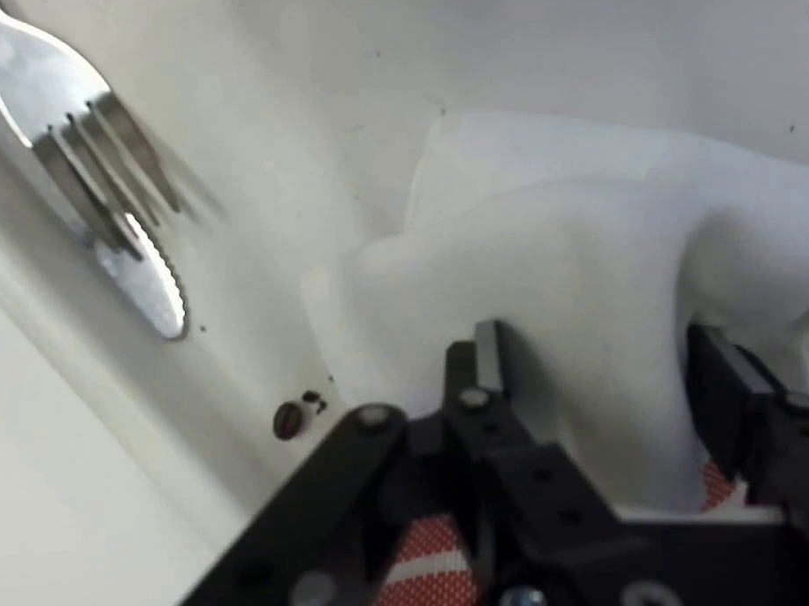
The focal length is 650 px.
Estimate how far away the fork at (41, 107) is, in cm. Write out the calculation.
Physical size ~ 2.8 cm
Edges: (12, 131), (93, 67)
Size in the image = sqrt((93 - 12)**2 + (131 - 67)**2) = 103 px
Distance = focal length * physical size / size in the image = 650 * 2.8 / 103 = 17.7 cm
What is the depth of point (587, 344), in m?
0.142
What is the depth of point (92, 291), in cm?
17.8
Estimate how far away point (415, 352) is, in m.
0.158
